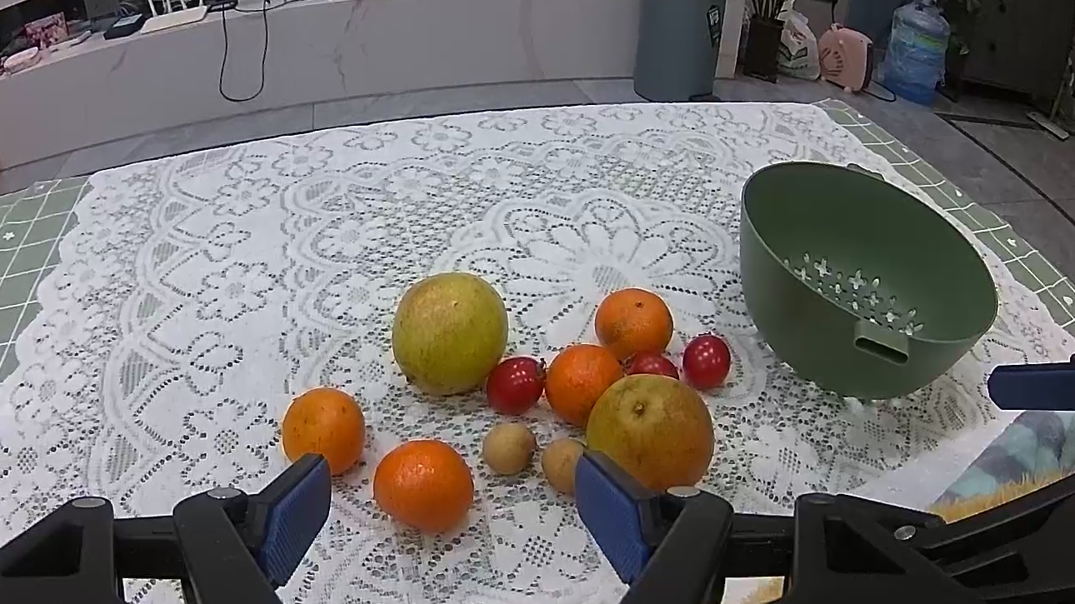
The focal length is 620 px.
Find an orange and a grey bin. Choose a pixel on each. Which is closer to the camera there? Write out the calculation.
Orange: at (422, 481), depth ~ 27.4 cm
Grey bin: at (682, 11), depth ~ 151.6 cm
Depths: 27.4 < 151.6
Closer to the camera: orange
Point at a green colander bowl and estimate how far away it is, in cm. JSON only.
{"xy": [867, 292], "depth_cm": 41.7}
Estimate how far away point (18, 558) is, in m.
0.069
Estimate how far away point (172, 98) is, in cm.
163.6
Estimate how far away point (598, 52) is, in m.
1.797
